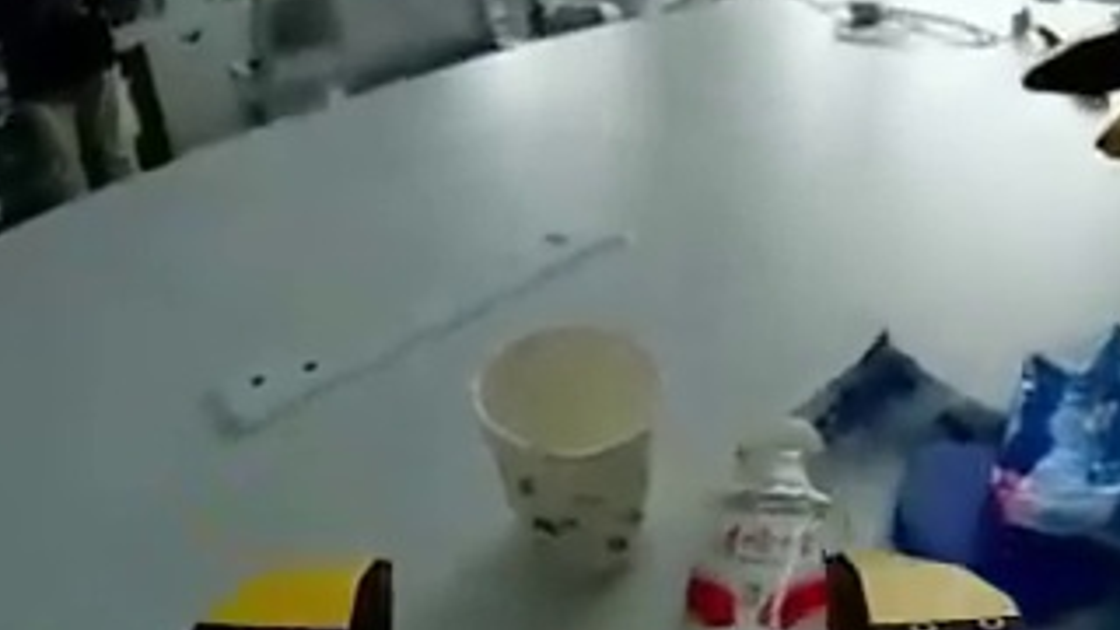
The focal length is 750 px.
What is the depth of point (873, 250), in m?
0.481
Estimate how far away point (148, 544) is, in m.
0.291
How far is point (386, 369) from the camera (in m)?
0.411
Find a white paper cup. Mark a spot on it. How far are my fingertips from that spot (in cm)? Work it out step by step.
Where the fingertips would meet: at (577, 537), depth ≈ 12.4 cm
White paper cup: at (568, 393), depth ≈ 28.7 cm
Ahead = object depth - fingertip depth = 28.7 - 12.4 = 16.3 cm
Right of the fingertips ≈ -0.6 cm
Down from the fingertips ≈ 0.5 cm
Distance = sqrt(ahead^2 + right^2 + down^2) = sqrt(16.3^2 + (-0.6)^2 + 0.5^2) = 16.3 cm
